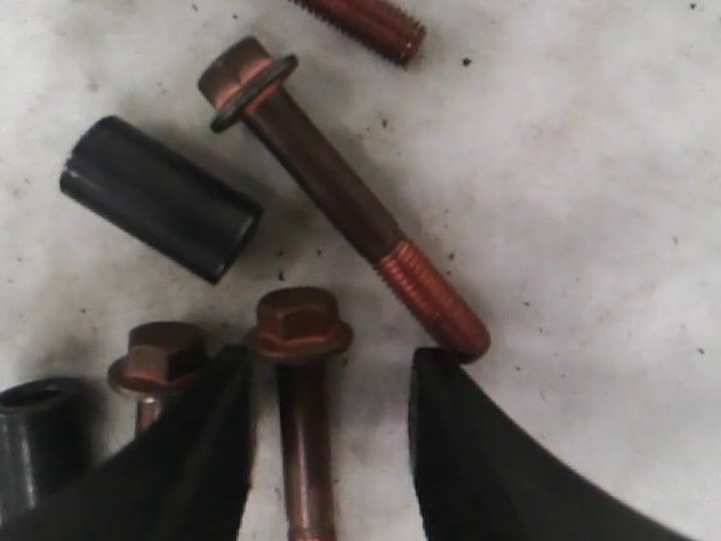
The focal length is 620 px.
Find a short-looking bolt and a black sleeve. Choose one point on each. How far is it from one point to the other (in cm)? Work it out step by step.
Short-looking bolt: pixel (159, 360), depth: about 11.3 cm
Black sleeve: pixel (159, 198), depth: about 11.1 cm
Offset across the image: about 3.0 cm
Depth offset = 11.3 - 11.1 = 0.2 cm
Straight-line distance = sqrt(offset across the image^2 + depth offset^2) = sqrt(3.0^2 + 0.2^2) = 3.0 cm
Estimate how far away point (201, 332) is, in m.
0.127
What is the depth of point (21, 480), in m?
0.117
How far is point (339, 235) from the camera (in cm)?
12.5
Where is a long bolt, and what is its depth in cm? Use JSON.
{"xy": [340, 198], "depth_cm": 11.5}
